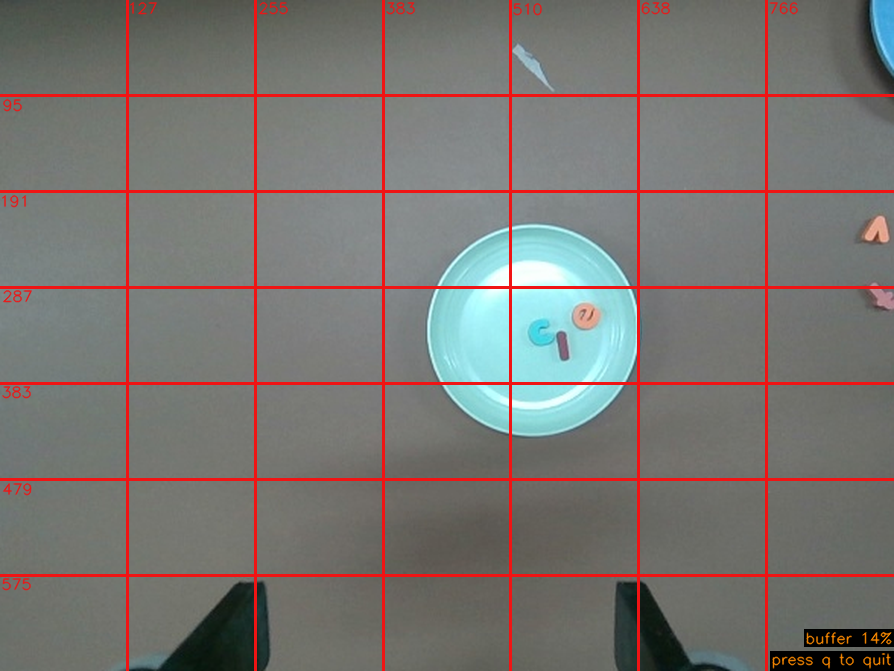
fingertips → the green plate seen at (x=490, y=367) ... 0.414 m
